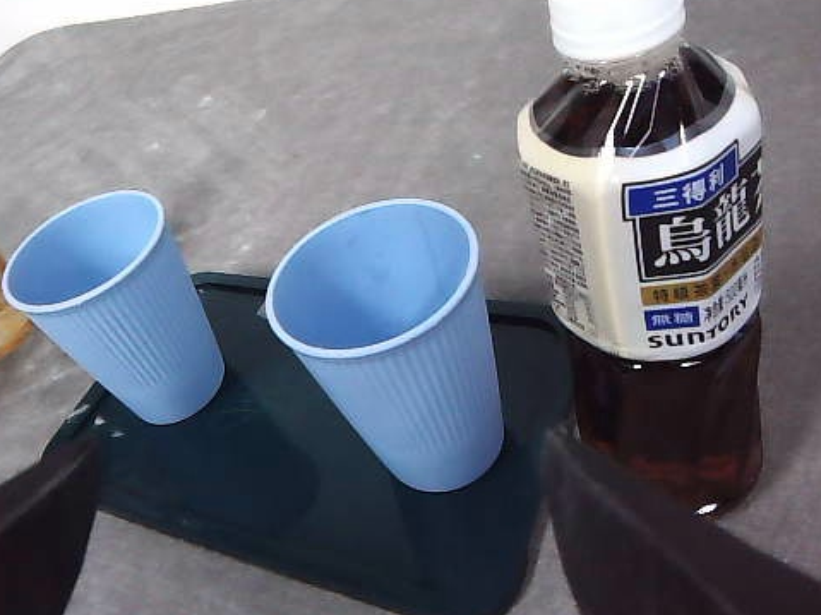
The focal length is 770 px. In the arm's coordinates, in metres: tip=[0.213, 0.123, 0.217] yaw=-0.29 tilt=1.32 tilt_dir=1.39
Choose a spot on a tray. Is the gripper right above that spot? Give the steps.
Tray: at (263, 480)
Spot straight below the gripper: below the image
Offset right in the image: about -0.102 m
Offset up in the image: about 0.152 m
Image right, in the arm's axes = (cos(yaw), sin(yaw)) = (cos(-0.29), sin(-0.29)) = (0.958, -0.286)
Image up, in the arm's axes = (-sin(yaw), cos(yaw)) = (0.286, 0.958)
Move = offset right * image right + offset up * image up = -0.102 * (0.958, -0.286) + 0.152 * (0.286, 0.958) = (-0.054, 0.175) m
Goal = tip + move = (0.213, 0.123) + (-0.054, 0.175) = (0.159, 0.298) m
Distance to move = sqrt((-0.054)^2 + 0.175^2) = 0.183 m
Lined up (within 0.02 m)? 0.183 >= 0.02, so no
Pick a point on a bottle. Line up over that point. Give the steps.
Bottle: at (640, 139)
Spot straight below the gripper: below the image
Offset right in the image: about 0.074 m
Offset up in the image: about 0.090 m
Image right, in the arm's axes = (cos(yaw), sin(yaw)) = (cos(-0.29), sin(-0.29)) = (0.958, -0.286)
Image up, in the arm's axes = (-sin(yaw), cos(yaw)) = (0.286, 0.958)
Move = offset right * image right + offset up * image up = 0.074 * (0.958, -0.286) + 0.090 * (0.286, 0.958) = (0.097, 0.065) m
Goal = tip + move = (0.213, 0.123) + (0.097, 0.065) = (0.310, 0.188) m
Distance to move = sqrt(0.097^2 + 0.065^2) = 0.117 m
Lined up before the move (within 0.02 m)? 0.117 >= 0.02, so no
